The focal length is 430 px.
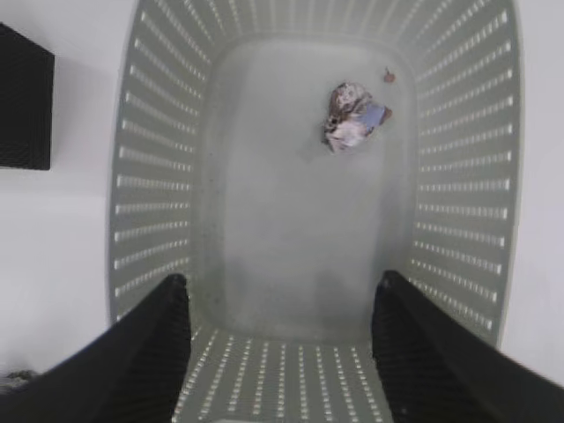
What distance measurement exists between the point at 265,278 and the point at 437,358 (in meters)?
0.18

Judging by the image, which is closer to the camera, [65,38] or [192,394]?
[192,394]

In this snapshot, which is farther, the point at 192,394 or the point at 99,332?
the point at 99,332

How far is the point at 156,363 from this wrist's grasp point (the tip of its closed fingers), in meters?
0.04

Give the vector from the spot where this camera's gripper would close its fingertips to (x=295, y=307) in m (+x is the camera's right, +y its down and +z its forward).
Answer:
(0.008, 0.041, 0.135)

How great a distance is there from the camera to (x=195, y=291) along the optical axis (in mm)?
252

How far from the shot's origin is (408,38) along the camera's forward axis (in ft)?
0.78

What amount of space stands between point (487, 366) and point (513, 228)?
4.24 inches

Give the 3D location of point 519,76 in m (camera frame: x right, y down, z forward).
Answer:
(0.090, -0.045, 0.167)

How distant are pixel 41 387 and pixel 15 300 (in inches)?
8.93

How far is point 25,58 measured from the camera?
0.23 metres

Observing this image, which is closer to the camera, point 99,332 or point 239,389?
point 239,389

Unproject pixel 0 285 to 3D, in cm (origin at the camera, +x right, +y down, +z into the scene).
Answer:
(-16.8, 5.4, 25.8)

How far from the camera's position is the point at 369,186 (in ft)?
0.84

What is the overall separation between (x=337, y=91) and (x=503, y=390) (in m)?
0.20

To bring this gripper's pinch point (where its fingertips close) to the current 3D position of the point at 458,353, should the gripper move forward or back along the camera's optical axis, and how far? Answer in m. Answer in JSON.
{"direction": "back", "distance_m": 0.043}

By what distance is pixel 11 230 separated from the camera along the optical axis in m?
0.26

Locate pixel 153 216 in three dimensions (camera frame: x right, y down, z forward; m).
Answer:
(-0.062, 0.010, 0.207)

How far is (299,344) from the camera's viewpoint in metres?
0.25

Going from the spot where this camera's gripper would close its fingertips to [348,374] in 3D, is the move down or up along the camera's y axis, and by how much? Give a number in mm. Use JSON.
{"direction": "down", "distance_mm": 67}

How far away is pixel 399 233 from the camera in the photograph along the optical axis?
253mm

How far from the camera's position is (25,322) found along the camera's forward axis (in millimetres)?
258

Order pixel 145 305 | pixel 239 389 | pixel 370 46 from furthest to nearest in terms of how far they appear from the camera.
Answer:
pixel 370 46 → pixel 239 389 → pixel 145 305

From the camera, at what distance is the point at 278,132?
0.26 m

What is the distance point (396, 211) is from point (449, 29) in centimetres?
10.1

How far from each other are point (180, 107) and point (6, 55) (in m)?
0.09

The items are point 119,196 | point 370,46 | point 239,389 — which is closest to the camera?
point 119,196
